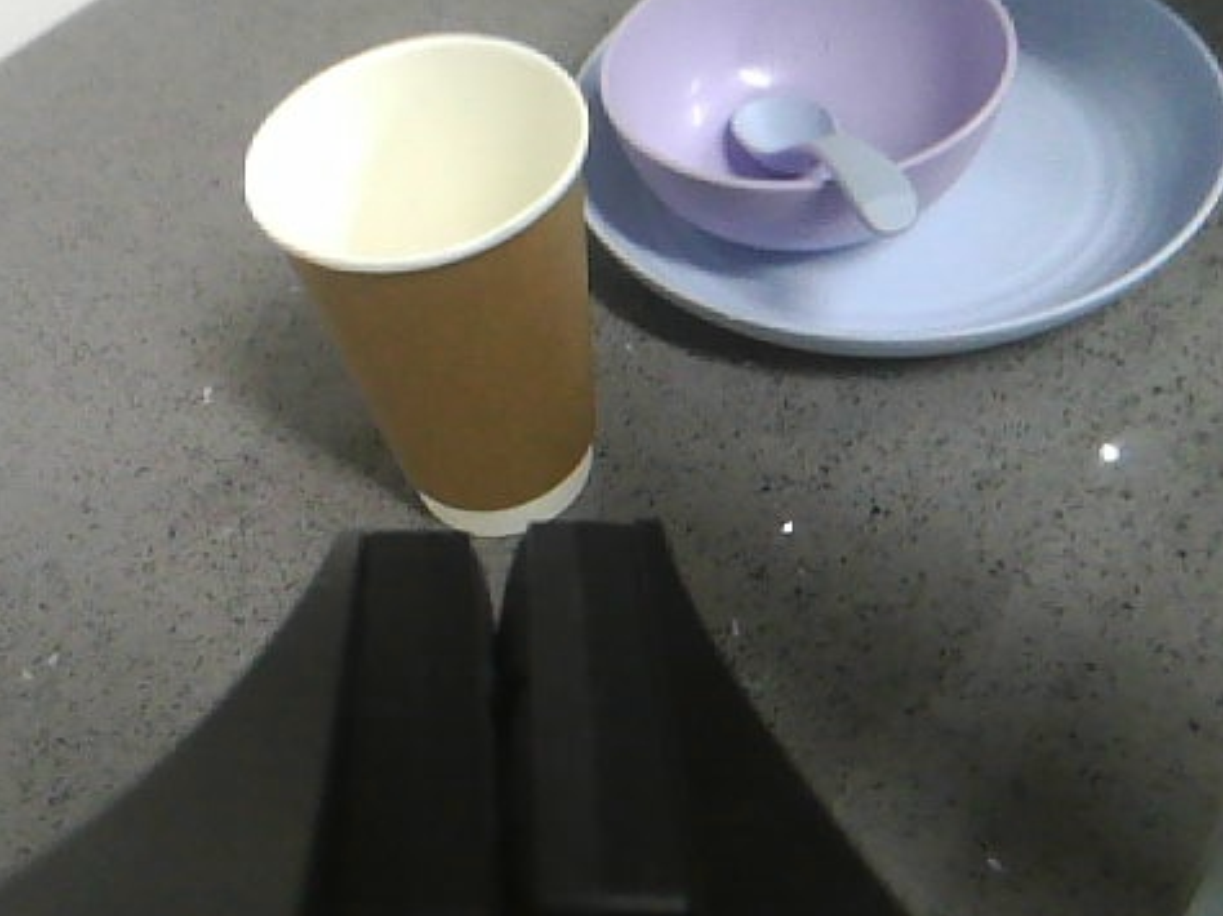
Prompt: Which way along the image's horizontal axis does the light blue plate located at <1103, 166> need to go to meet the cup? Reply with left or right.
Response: left

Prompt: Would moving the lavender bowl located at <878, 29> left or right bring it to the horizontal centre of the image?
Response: left

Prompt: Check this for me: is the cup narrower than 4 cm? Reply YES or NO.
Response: NO

